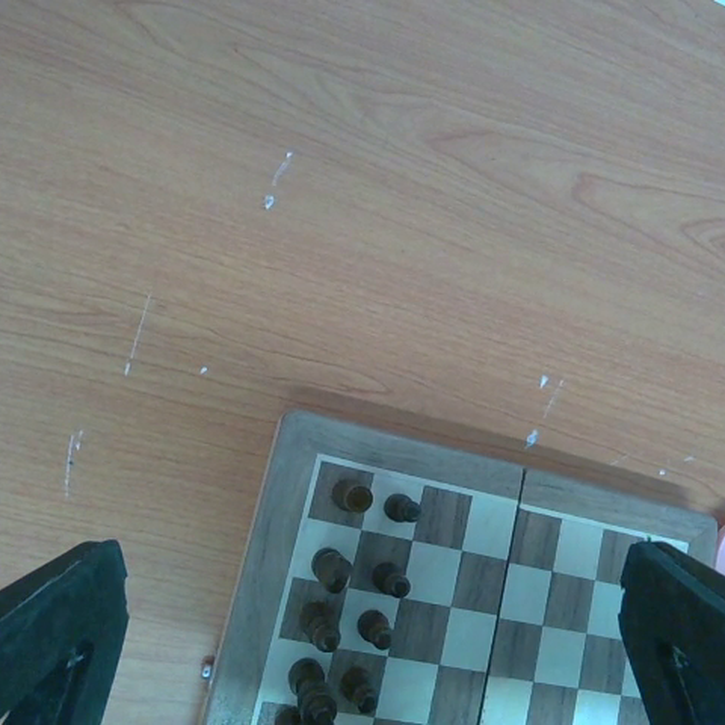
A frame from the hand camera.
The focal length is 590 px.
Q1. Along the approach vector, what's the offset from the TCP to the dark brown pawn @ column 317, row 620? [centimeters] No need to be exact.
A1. 14

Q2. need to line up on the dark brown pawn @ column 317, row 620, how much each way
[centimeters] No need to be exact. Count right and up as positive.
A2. [-3, -17]

